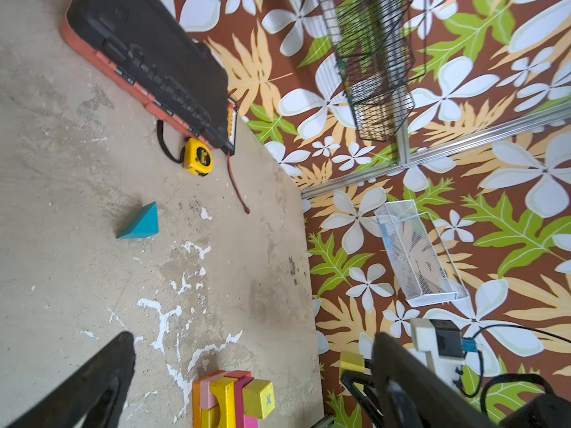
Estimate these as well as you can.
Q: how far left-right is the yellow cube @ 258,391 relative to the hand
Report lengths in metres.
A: 0.01 metres to the right
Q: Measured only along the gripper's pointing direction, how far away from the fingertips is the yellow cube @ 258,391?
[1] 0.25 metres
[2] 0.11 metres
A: 2
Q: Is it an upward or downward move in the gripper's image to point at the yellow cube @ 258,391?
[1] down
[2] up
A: 1
